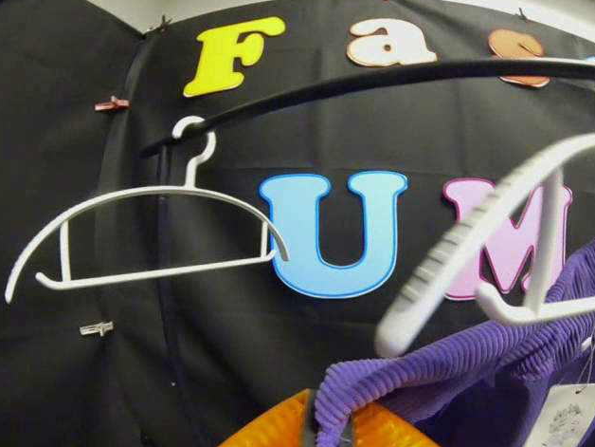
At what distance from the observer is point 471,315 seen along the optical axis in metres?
0.514

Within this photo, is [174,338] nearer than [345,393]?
No

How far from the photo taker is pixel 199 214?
0.701m

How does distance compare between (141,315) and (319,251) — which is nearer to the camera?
(319,251)

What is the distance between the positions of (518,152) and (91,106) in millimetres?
1228

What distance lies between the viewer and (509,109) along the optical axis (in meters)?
0.568

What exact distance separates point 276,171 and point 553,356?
0.634 metres

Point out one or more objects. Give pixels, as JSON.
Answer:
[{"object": "white hanger", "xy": [550, 224]}, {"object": "paper tag", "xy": [561, 425]}]

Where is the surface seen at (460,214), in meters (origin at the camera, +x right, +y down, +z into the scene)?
(0.325, -0.027, 0.543)

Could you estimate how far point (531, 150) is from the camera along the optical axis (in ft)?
1.783

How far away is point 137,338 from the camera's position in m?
0.703

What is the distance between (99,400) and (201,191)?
32.94 inches

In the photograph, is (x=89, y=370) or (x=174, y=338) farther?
(x=89, y=370)

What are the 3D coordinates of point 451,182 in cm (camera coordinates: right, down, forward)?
(31.5, -10.1, 56.4)

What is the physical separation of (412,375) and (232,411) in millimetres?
727

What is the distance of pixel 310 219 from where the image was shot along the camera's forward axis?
614mm

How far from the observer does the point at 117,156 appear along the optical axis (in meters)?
0.809

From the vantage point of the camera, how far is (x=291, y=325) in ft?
1.990
